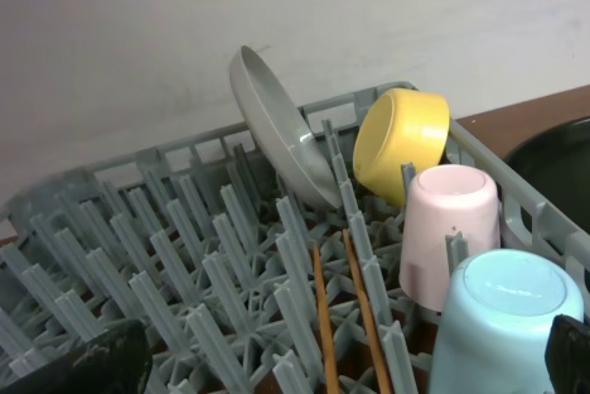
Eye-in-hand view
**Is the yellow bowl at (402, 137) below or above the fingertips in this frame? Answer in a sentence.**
The yellow bowl at (402, 137) appears above the fingertips in the frame.

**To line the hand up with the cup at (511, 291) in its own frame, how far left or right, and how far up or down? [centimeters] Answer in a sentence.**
In the gripper's frame, pointing the fingers straight at the cup at (511, 291) calls for a shift of 7 cm to the right and 5 cm down.

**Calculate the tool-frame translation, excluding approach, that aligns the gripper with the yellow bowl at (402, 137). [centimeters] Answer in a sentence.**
The in-plane displacement from the gripper axis to the yellow bowl at (402, 137) amounts to 4 cm to the right and 4 cm down.

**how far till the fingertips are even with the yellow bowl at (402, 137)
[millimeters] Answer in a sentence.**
The approach-axis offset between the TCP and the yellow bowl at (402, 137) is 269 mm.

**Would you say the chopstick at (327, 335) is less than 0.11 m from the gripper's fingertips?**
No

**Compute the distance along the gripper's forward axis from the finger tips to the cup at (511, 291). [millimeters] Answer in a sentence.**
Ignoring sideways offset, the cup at (511, 291) is ahead of the fingertips along the approach axis by 73 mm.

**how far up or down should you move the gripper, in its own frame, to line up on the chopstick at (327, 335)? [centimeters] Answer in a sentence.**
The up/down move of the end effector in its own frame that lines it up with the chopstick at (327, 335) is 15 cm down.

